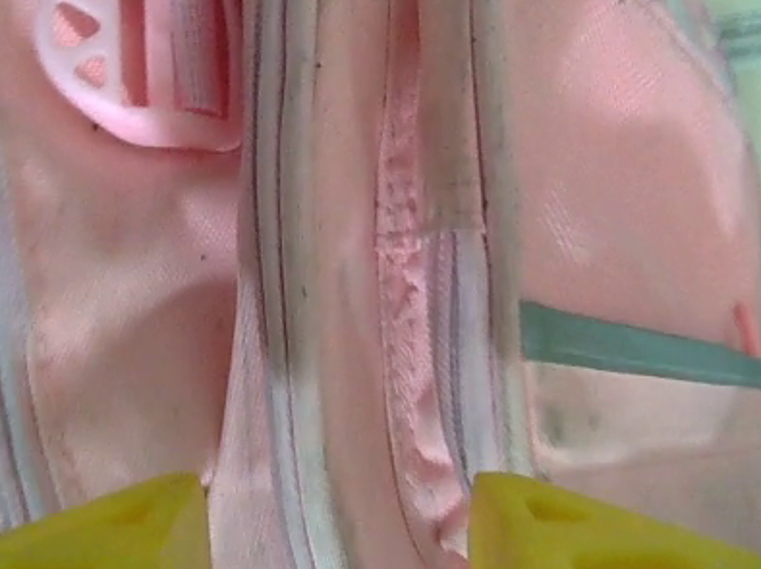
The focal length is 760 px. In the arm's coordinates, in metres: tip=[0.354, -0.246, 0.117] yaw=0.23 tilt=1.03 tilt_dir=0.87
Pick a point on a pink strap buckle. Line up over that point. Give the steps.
Pink strap buckle: pixel (138, 20)
Spot straight below the gripper: (111, 467)
Offset right in the image ≈ 0.003 m
Offset up in the image ≈ 0.073 m
Image right, in the arm's axes = (cos(yaw), sin(yaw)) = (cos(0.23), sin(0.23)) = (0.974, 0.228)
Image up, in the arm's axes = (-sin(yaw), cos(yaw)) = (-0.228, 0.974)
Move = offset right × image right + offset up × image up = 0.003 × (0.974, 0.228) + 0.073 × (-0.228, 0.974) = (-0.014, 0.072) m
Goal = tip + move = (0.354, -0.246) + (-0.014, 0.072) = (0.340, -0.174) m
Length of the move = √((-0.014)² + 0.072²) = 0.073 m
Lined up before the move (within 0.02 m)? 0.073 ≥ 0.02, so no
